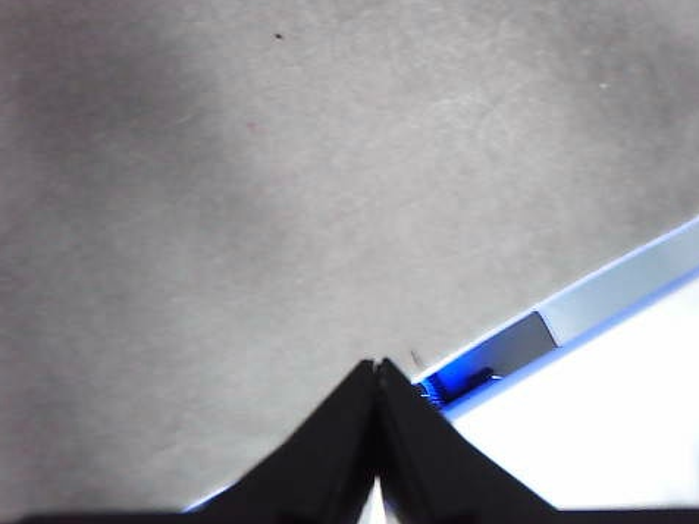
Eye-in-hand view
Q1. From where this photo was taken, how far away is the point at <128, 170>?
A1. ~31.1 cm.

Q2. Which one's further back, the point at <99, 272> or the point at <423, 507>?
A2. The point at <99, 272>.

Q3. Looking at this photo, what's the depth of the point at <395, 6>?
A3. ~35.1 cm.

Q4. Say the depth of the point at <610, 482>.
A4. ~34.5 cm.

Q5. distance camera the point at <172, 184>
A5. ~31.5 cm.

